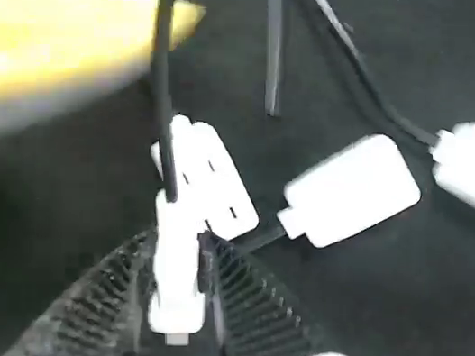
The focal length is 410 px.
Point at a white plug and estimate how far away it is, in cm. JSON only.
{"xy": [464, 154], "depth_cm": 18.0}
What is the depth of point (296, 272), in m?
0.192
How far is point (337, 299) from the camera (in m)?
0.193
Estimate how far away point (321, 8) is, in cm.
18.3
